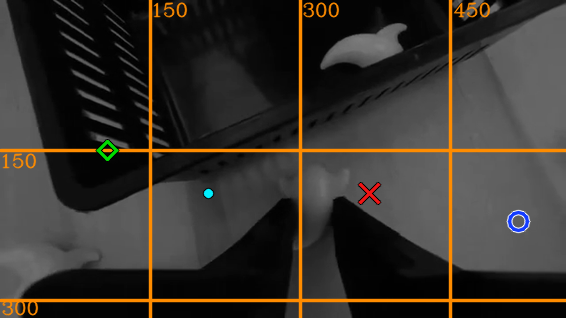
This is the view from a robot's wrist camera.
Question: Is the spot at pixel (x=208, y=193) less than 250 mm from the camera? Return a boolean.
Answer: true

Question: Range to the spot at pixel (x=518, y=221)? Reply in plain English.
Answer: In this image, the depth of the spot at pixel (x=518, y=221) is roughly 104 mm.

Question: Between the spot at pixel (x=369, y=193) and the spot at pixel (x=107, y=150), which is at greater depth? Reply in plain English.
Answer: Comparing how far the spot at pixel (x=369, y=193) and the spot at pixel (x=107, y=150) are from the camera, the farther is the spot at pixel (x=369, y=193).

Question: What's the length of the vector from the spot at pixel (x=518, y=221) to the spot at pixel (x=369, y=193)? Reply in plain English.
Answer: Measured in 3D, the distance from the spot at pixel (x=518, y=221) to the spot at pixel (x=369, y=193) is 55 mm.

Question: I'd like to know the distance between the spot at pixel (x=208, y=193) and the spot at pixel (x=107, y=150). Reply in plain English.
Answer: The 3D distance between the spot at pixel (x=208, y=193) and the spot at pixel (x=107, y=150) comes to 40 mm.

